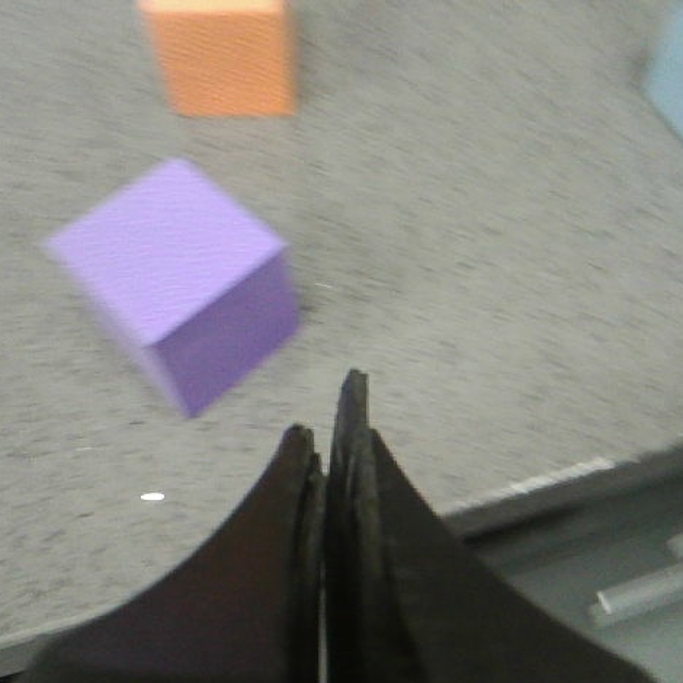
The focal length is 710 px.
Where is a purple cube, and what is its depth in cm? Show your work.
Location: (185, 276)
Opposite edges: (119, 192), (258, 362)
Apparent span = sqrt((258 - 119)^2 + (362 - 192)^2) = 220 px
Physical span: about 8.2 cm
Depth = focal length * physical span / apparent span = 710 * 8.2 / 220 = 26.5 cm
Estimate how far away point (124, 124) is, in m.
0.367
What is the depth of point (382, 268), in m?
0.315
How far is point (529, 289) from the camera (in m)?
0.306
